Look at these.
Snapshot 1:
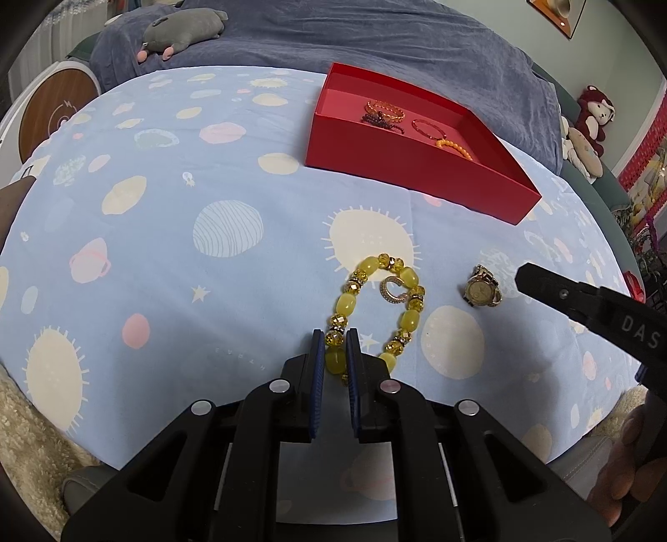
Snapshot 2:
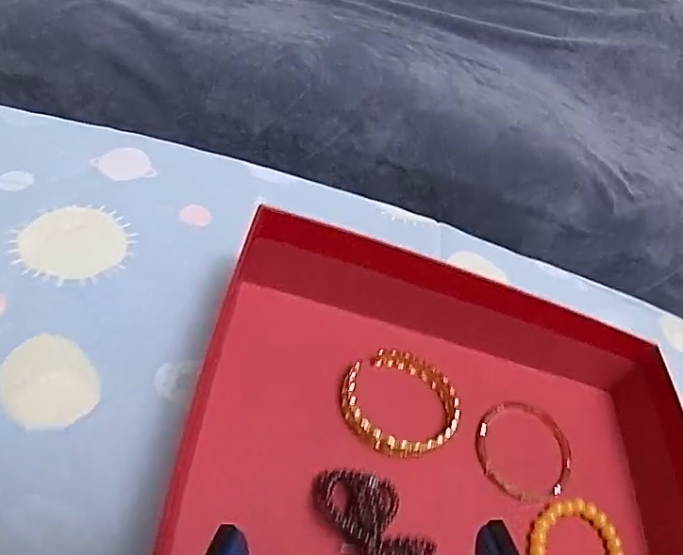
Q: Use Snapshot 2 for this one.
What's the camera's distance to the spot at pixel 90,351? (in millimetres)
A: ~238 mm
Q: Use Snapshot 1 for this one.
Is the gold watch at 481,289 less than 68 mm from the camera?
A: nope
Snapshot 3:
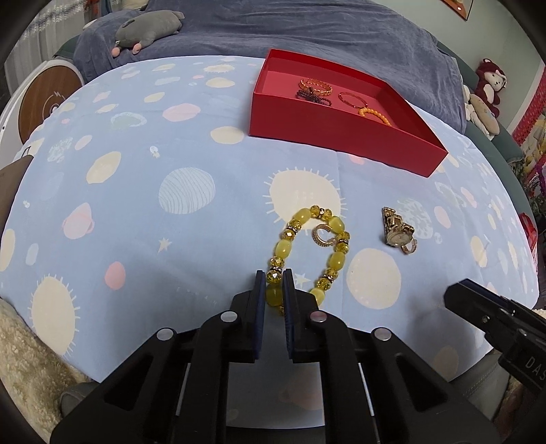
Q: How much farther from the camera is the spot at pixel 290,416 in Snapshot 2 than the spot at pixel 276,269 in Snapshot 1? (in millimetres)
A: 104 mm
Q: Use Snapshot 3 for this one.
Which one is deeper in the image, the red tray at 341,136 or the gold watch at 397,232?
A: the red tray
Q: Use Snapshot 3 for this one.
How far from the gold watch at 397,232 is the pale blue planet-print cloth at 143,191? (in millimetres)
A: ~205 mm
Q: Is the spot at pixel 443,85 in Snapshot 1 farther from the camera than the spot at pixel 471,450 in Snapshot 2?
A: yep
